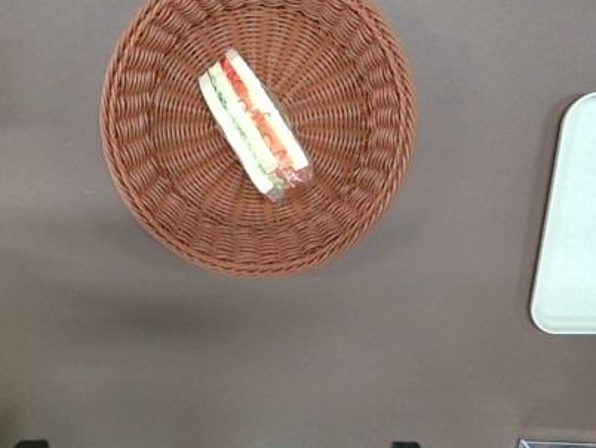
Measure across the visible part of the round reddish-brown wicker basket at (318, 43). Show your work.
Physical span ≈ 29.0 cm
Opposite edges: (101, 114), (414, 114)
Span in pixels = 414 − 101 = 313 px
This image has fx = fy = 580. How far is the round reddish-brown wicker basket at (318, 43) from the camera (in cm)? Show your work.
Depth = focal length × physical span / span in pixels = 580 × 29.0 / 313 = 53.7 cm
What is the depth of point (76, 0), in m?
0.549
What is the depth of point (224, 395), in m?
0.681
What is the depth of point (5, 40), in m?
0.559
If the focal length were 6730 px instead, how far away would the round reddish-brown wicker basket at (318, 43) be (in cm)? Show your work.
Depth = focal length × physical span / span in pixels = 6730 × 29.0 / 313 = 623.5 cm
